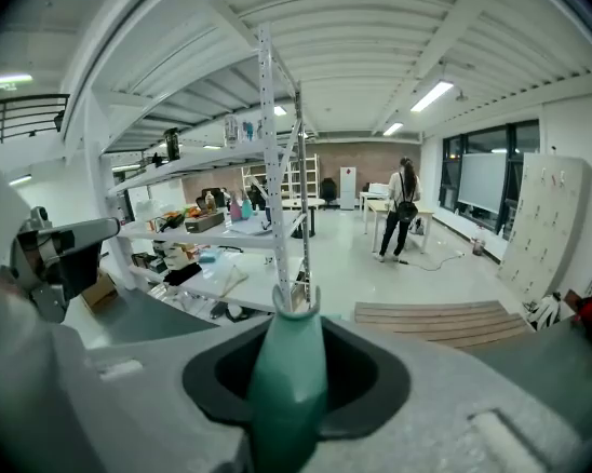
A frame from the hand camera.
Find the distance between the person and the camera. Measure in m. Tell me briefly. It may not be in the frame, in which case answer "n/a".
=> Somewhere near 1.97 m.
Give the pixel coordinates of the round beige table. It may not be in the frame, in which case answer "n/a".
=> n/a
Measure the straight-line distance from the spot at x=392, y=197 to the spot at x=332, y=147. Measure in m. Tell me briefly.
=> That's roughly 3.80 m.
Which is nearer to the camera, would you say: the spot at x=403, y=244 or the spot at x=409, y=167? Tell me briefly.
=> That's the spot at x=409, y=167.
